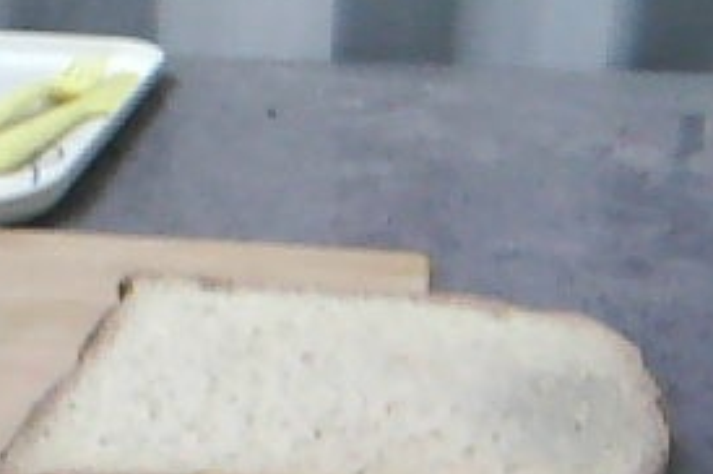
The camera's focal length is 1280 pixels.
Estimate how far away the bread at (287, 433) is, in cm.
27.5
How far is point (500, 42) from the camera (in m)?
0.748
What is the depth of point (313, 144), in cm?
58.8
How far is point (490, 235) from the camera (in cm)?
48.4
